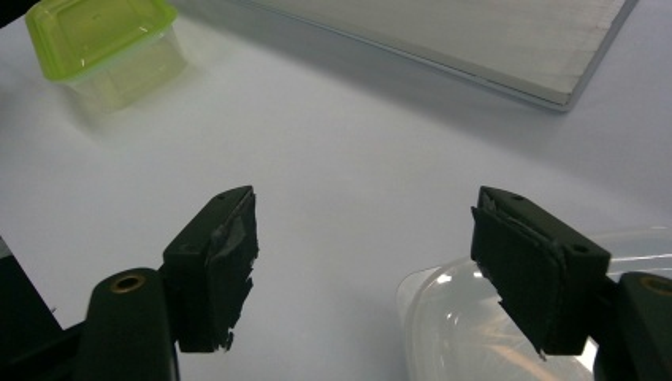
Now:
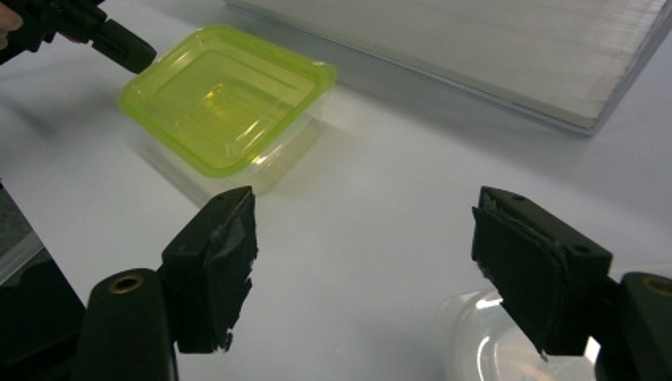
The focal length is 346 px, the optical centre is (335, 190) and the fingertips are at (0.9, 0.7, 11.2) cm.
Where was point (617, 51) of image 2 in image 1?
[592, 26]
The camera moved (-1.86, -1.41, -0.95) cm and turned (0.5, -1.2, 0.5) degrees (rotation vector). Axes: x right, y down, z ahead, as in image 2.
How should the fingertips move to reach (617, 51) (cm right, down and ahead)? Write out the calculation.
Same point in image 1: (592, 26)
Lens distortion: small
Corrected for the turn = (592, 26) rotated by (-0.5, 1.2, -0.5) degrees = (601, 25)
Disparity in y = 25 - 51 = -26 px
Pixels from centre = 25 - 190 = -165 px
Depth = (focal length * move down - pixels from centre * move ahead) / disparity = (346 * (-1.41) - (-165) * (-0.95)) / (-26) = (-487.86 - 156.75) / (-26) = -644.61 / (-26) = 24.8 cm
Right of the camera: about 20.4 cm
Down from the camera: about -10.0 cm
Offset = (right, down, depth) - fingertips = (20.4, -10.0, 24.8) - (0.9, 0.7, 11.2) = (19.5, -10.7, 13.6) cm
Between the fingers? no
